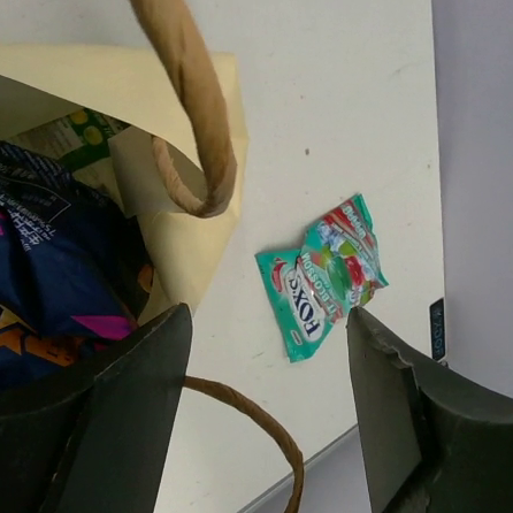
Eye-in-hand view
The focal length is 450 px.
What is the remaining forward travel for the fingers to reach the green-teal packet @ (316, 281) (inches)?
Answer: Still 8.6 in.
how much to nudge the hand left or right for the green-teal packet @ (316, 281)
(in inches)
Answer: Maybe 1.4 in to the right.
